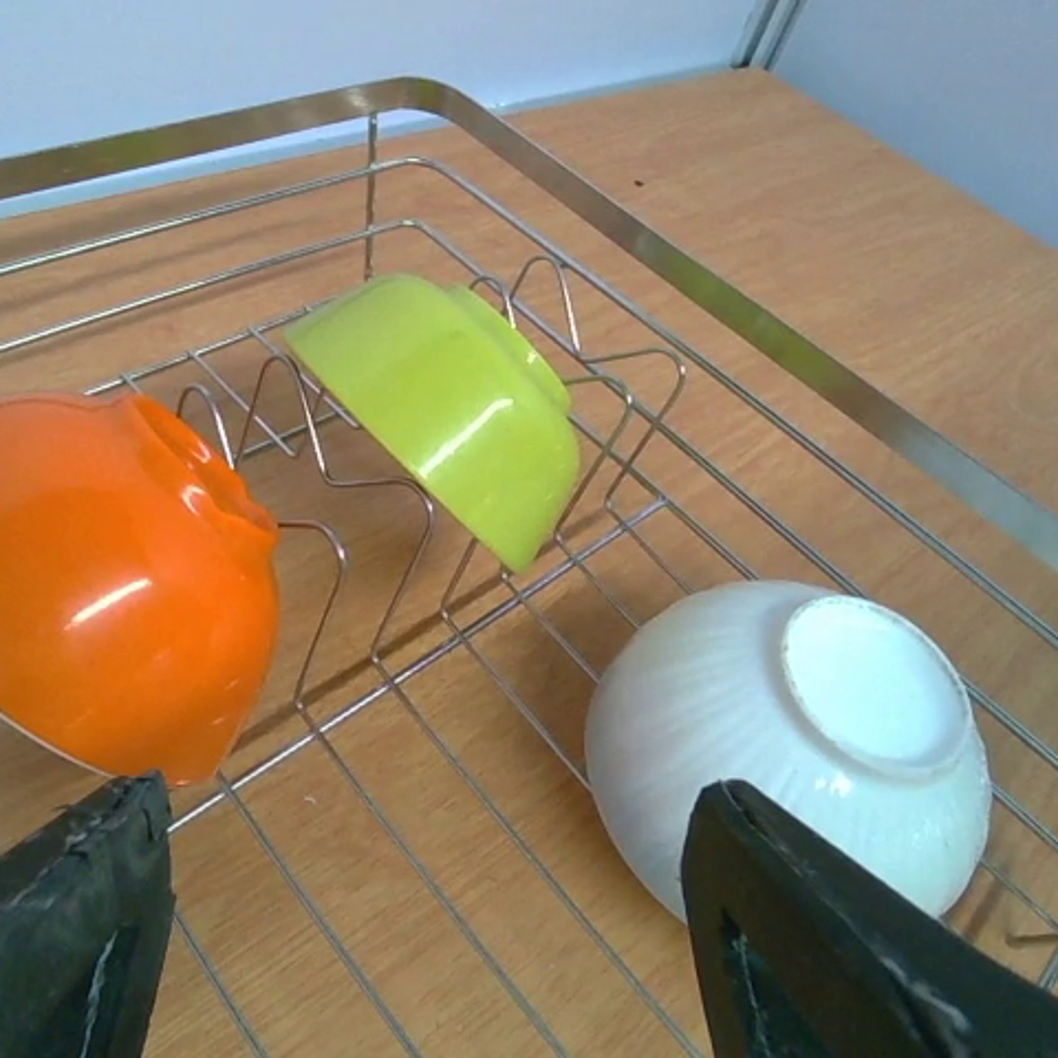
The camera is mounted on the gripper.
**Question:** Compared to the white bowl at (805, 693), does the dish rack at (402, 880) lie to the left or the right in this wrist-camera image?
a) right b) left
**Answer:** b

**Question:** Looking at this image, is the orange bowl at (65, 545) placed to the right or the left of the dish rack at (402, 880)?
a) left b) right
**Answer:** a

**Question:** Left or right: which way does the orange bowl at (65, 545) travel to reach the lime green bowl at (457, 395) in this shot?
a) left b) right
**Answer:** b

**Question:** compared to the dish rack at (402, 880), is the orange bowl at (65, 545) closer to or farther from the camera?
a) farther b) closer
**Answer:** b

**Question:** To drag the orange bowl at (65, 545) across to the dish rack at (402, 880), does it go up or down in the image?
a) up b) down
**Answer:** b

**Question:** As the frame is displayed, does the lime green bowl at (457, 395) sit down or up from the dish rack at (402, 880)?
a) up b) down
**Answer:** a

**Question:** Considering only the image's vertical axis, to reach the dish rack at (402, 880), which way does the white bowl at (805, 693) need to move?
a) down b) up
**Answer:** a

